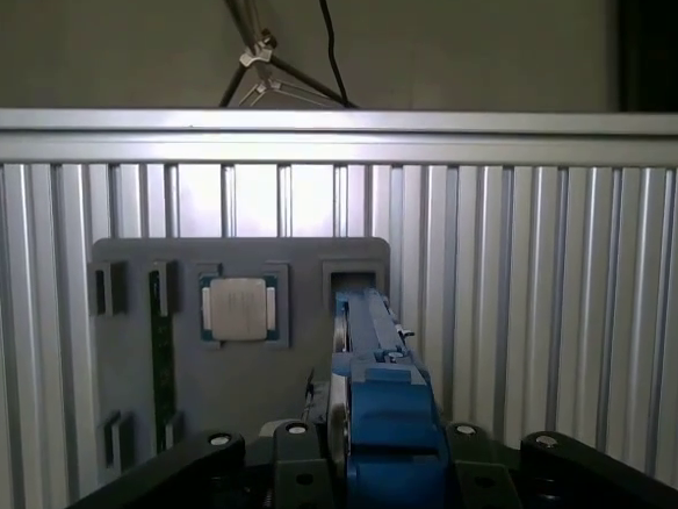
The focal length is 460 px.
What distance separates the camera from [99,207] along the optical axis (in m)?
0.314

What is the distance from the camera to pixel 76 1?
1.061m

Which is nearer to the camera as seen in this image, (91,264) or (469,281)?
(91,264)

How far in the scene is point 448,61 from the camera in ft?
3.597

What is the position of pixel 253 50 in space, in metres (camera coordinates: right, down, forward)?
(-0.146, -0.348, 0.772)

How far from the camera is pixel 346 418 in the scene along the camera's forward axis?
0.352ft

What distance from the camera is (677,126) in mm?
326

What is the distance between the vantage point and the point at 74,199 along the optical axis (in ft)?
1.027

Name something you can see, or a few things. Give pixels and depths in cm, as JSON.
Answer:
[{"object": "disk", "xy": [379, 395], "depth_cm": 10.6}, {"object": "small white-topped chip", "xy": [240, 308], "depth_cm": 30.2}]

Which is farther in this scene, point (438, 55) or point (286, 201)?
point (438, 55)

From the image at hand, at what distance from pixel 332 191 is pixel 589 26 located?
1.120 meters

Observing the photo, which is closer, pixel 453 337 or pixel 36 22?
pixel 453 337

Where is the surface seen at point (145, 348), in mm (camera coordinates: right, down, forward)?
(-125, 60, 290)

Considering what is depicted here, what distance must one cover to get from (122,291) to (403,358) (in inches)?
9.43

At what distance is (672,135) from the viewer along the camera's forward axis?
32.8 centimetres

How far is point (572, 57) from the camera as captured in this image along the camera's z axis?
1.107m

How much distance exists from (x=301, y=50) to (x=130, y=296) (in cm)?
92.4

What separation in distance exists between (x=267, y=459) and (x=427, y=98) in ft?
3.636
